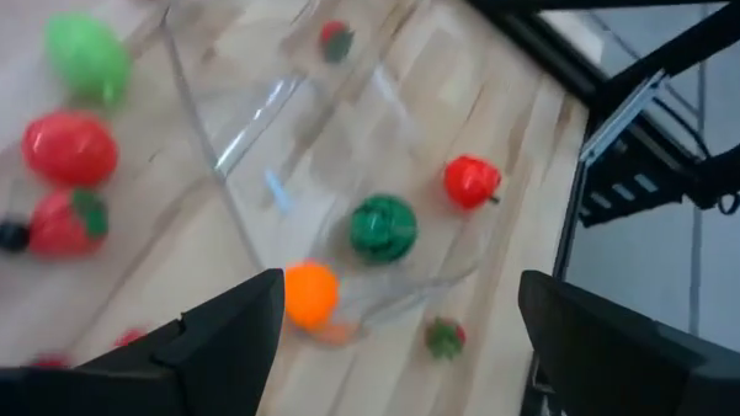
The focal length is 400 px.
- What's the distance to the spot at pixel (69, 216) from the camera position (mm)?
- Around 251 mm.
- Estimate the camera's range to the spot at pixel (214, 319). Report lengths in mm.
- I'd estimate 73 mm.
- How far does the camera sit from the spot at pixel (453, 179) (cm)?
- The camera is 42 cm from the spot at pixel (453, 179).
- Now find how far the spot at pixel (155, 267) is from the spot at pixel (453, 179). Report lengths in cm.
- It's about 29 cm.
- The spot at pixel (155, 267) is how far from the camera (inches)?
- Somewhere near 12 in.
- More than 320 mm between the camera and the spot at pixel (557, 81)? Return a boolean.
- True
